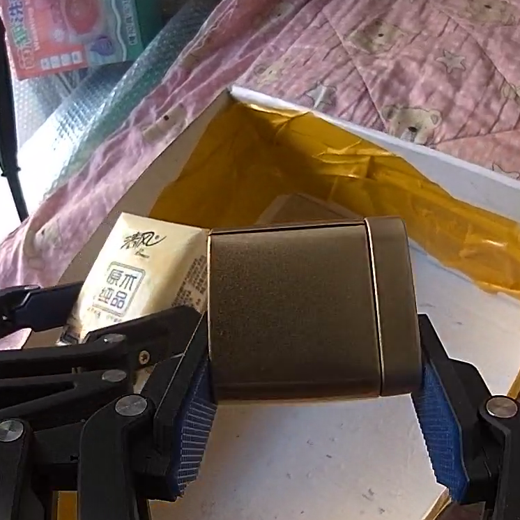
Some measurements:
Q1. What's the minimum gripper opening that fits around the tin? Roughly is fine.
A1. 5 cm.

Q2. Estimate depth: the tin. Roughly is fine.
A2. 10 cm.

